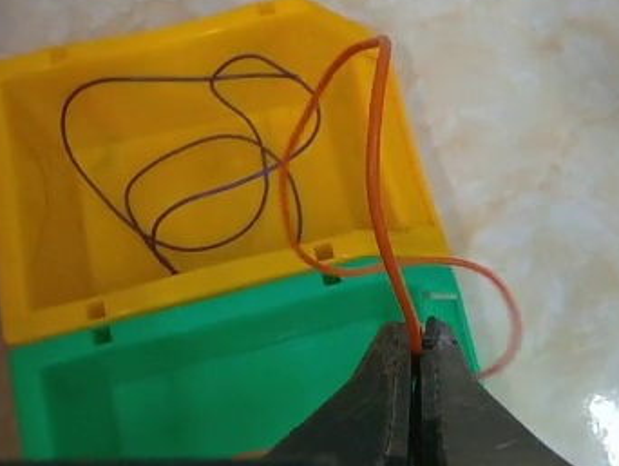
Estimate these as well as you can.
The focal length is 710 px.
Question: Find the distance between the spot at pixel (523, 66) and the spot at pixel (216, 410). Give it in millimeters.
Answer: The distance is about 243 millimeters.

Question: Find the distance between the spot at pixel (46, 262) and the spot at pixel (589, 289). Give it in millimeters.
Answer: The distance is about 253 millimeters.

Question: Find the distance between the spot at pixel (201, 185) and the spot at pixel (109, 445). Give it in millimeters.
Answer: The distance is about 131 millimeters.

